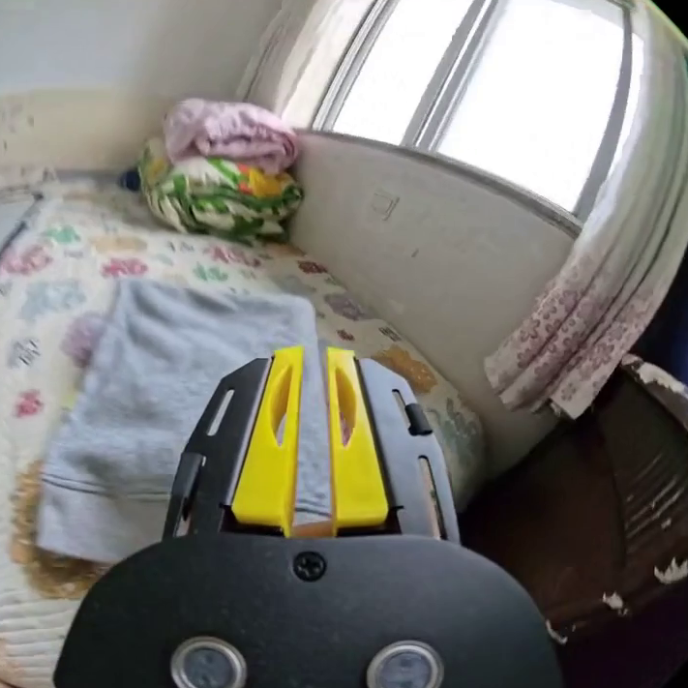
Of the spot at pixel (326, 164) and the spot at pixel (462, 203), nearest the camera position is the spot at pixel (462, 203).
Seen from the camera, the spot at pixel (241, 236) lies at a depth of 1.4 metres.
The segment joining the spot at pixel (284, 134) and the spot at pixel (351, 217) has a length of 0.7 metres.
